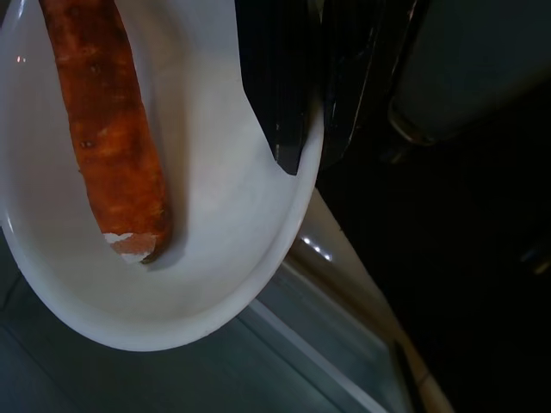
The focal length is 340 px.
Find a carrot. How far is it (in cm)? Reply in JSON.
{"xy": [108, 129], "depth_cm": 12.6}
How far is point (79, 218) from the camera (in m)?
0.155
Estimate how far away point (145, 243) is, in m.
0.133
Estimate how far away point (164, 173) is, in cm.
14.9
